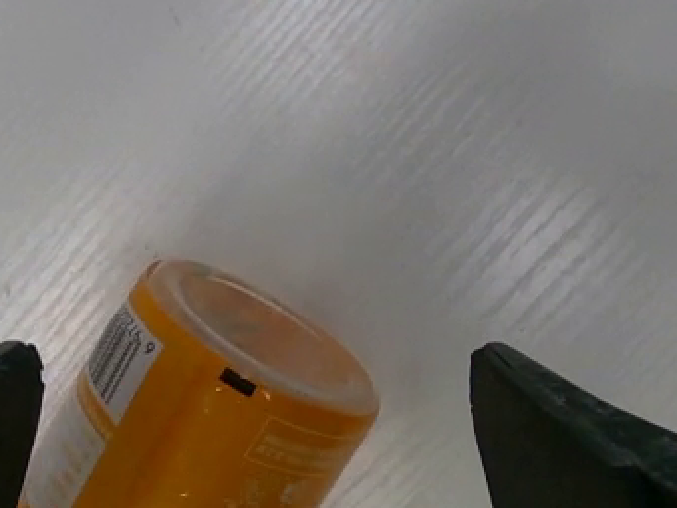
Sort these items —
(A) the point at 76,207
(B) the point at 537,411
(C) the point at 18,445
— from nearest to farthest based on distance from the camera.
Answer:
(B) the point at 537,411
(C) the point at 18,445
(A) the point at 76,207

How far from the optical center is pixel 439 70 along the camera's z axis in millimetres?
207

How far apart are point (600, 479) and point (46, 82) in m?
0.166

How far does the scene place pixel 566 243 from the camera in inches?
8.43

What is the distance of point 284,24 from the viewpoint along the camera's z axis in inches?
7.98

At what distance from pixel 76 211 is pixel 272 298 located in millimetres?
56

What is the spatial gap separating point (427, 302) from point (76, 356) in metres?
0.095

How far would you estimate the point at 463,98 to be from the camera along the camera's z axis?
0.682 ft

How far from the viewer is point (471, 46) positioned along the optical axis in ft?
0.681

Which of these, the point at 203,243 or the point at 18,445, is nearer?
the point at 18,445

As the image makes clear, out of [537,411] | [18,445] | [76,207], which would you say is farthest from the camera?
[76,207]

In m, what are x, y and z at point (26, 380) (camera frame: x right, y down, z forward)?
(-0.058, 0.023, 0.139)

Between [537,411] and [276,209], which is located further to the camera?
[276,209]

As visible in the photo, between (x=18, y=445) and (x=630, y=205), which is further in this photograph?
(x=630, y=205)

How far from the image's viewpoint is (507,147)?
0.690 feet

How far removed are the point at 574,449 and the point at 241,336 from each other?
74mm

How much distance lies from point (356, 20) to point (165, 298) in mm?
97

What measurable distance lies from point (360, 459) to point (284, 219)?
0.069 meters

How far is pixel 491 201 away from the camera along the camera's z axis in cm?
21.1

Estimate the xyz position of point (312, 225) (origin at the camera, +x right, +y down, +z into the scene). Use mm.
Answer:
(-7, -8, 206)

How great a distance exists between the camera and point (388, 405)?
212 millimetres

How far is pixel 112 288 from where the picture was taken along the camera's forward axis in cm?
20.2

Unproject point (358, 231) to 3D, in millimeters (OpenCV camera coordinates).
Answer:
(5, -6, 207)
